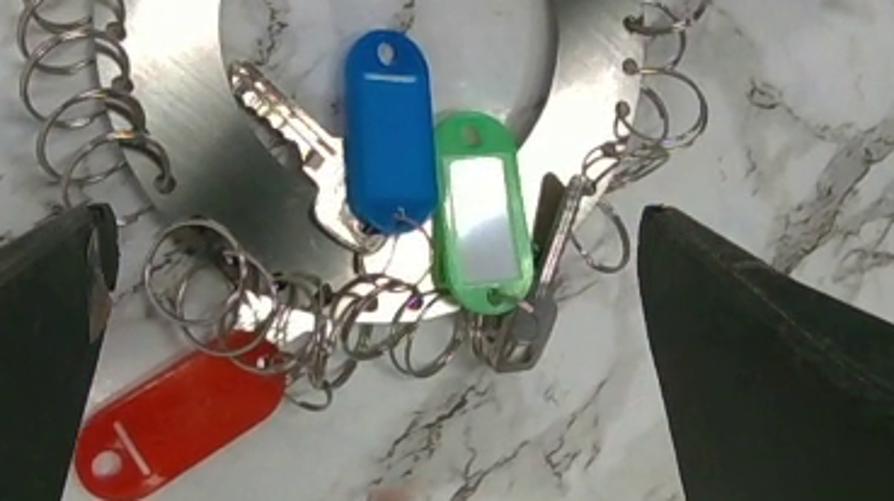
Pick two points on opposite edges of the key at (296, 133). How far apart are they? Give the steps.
Physical size ≈ 5.1 cm
Endpoints: (252, 63), (372, 251)
Size in the image = √((372 − 252)² + (251 − 63)²) = 223 px
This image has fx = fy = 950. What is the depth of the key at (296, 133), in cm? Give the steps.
Distance = focal length × physical size ÷ size in the image = 950 × 5.1 ÷ 223 = 21.7 cm
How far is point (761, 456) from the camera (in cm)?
9.8
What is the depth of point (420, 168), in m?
0.224
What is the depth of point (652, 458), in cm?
26.6
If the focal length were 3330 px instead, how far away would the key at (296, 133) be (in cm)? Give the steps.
Distance = focal length × physical size ÷ size in the image = 3330 × 5.1 ÷ 223 = 76.2 cm
